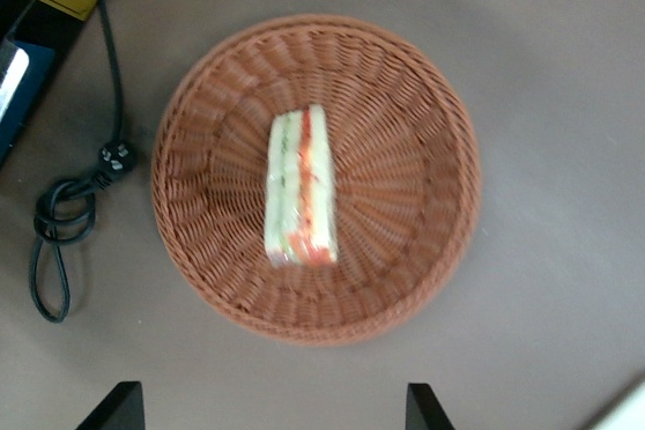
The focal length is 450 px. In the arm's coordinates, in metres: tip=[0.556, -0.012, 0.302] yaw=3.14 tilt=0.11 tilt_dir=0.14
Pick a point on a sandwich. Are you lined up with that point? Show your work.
Sandwich: pixel (301, 187)
Where the gripper would land: (330, 242)
Gap right in the picture ~ -0.016 m
Gap up in the picture ~ 0.062 m
Picture right, in the arm's axes = (cos(yaw), sin(yaw)) = (cos(3.14), sin(3.14)) = (-1.000, 0.002)
Picture up, in the arm's axes = (-sin(yaw), cos(yaw)) = (-0.002, -1.000)
Move = gap right * picture right + gap up * picture up = -0.016 * (-1.000, 0.002) + 0.062 * (-0.002, -1.000) = (0.016, -0.062) m
New position = tip + move = (0.556, -0.012) + (0.016, -0.062) = (0.572, -0.074) m
Distance to move = sqrt(0.016**2 + (-0.062)**2) = 0.064 m
Lined up (within 0.02 m)? 0.064 >= 0.02, so no
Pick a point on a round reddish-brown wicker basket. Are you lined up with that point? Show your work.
Round reddish-brown wicker basket: pixel (425, 102)
Where the gripper would land: (330, 242)
Gap right in the picture ~ 0.087 m
Gap up in the picture ~ 0.131 m
Picture right, in the arm's axes = (cos(yaw), sin(yaw)) = (cos(3.14), sin(3.14)) = (-1.000, 0.002)
Picture up, in the arm's axes = (-sin(yaw), cos(yaw)) = (-0.002, -1.000)
Move = gap right * picture right + gap up * picture up = 0.087 * (-1.000, 0.002) + 0.131 * (-0.002, -1.000) = (-0.087, -0.131) m
New position = tip + move = (0.556, -0.012) + (-0.087, -0.131) = (0.469, -0.143) m
Distance to move = sqrt((-0.087)**2 + (-0.131)**2) = 0.157 m
Lined up (within 0.02 m)? 0.157 >= 0.02, so no
